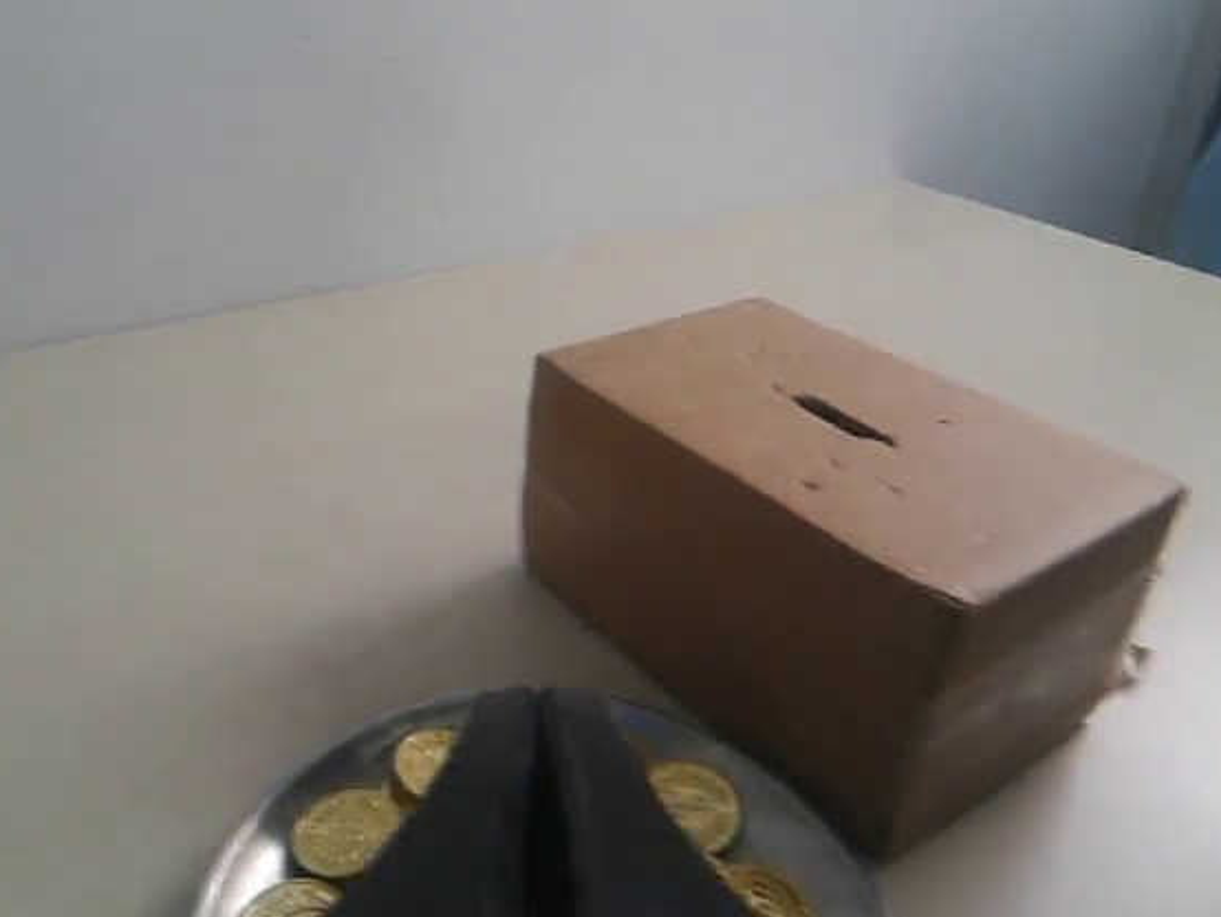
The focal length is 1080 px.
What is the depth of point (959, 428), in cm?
38.8
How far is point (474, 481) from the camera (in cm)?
54.6
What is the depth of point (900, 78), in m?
0.987
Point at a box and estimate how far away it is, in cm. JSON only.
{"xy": [884, 574], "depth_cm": 31.0}
